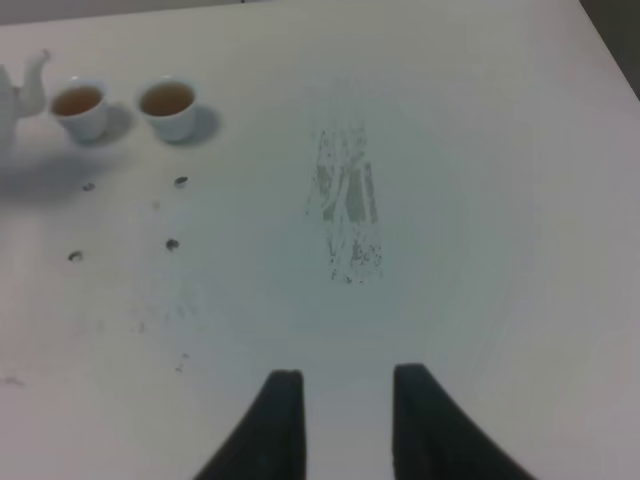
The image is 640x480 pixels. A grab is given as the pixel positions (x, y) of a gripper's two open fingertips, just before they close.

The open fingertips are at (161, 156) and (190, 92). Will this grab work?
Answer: Yes

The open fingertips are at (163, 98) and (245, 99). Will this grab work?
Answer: No

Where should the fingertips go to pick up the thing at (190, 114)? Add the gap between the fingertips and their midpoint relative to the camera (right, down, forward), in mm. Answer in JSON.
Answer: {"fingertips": [[131, 133], [216, 112]], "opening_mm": 75, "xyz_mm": [-126, -106, 531]}

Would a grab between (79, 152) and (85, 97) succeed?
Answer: Yes

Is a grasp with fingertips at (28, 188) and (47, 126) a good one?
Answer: No

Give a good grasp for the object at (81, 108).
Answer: [[46, 136], [129, 108]]

